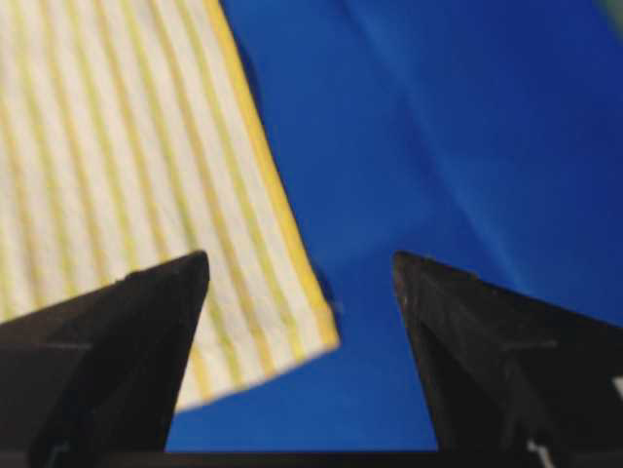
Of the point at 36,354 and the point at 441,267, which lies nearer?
the point at 36,354

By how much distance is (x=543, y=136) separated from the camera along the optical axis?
303 mm

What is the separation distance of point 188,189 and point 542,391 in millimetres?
228

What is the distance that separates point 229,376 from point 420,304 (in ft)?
0.471

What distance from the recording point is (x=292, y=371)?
0.262 m

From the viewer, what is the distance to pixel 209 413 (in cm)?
25.4

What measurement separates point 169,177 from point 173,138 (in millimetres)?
20

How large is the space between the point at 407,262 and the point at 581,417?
68mm

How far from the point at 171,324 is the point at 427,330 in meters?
0.053

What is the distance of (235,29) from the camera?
32.0 centimetres

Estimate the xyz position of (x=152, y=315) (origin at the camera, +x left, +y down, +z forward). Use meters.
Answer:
(0.026, 0.012, 0.108)

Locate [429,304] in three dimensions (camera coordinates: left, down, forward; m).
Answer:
(-0.025, 0.012, 0.127)

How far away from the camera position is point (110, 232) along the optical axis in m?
0.279

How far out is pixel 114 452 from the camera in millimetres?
112

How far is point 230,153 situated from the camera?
0.295 metres

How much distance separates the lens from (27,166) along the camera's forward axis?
0.944 feet

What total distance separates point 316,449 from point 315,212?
0.102 metres

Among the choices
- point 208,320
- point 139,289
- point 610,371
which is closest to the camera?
point 610,371

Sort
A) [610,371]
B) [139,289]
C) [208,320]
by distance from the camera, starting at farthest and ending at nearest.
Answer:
1. [208,320]
2. [139,289]
3. [610,371]

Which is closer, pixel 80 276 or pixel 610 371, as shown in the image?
pixel 610 371

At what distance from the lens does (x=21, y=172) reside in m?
0.287

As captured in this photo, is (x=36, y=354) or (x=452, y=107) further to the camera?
(x=452, y=107)

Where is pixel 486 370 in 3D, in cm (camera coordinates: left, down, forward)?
(-2.8, 2.0, 9.9)
